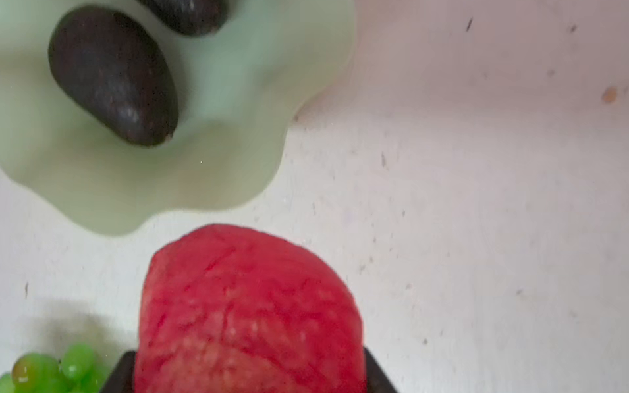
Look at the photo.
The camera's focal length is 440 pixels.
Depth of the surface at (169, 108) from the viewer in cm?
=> 23.5 centimetres
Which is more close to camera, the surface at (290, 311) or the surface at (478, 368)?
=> the surface at (290, 311)
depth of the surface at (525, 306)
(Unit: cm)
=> 24.9 centimetres
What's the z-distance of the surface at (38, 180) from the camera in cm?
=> 21.8 centimetres
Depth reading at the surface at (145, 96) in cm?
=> 22.3 centimetres
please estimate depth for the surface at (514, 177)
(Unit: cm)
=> 24.7 centimetres
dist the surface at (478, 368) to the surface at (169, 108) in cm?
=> 20.2 centimetres
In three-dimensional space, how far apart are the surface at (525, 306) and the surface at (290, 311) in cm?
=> 19.7 centimetres
